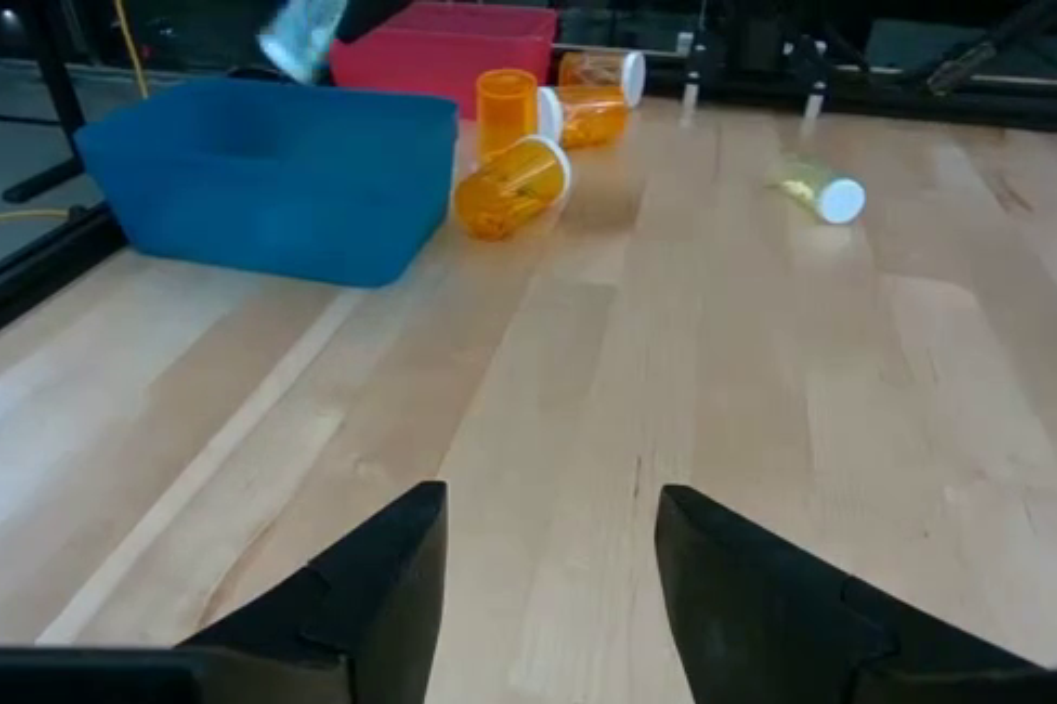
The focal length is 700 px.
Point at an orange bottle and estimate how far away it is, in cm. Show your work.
Location: (516, 185)
Endpoints: (461, 222), (564, 153)
Apparent size = √((564 − 461)² + (222 − 153)²) = 124 px
Actual size ≈ 7.9 cm
Depth = focal length × actual size ÷ apparent size = 700 × 7.9 ÷ 124 = 44.6 cm
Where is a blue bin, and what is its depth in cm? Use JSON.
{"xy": [265, 176], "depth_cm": 34.6}
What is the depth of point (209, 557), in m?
0.239
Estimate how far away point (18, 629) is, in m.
0.217
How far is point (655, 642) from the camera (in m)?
0.215
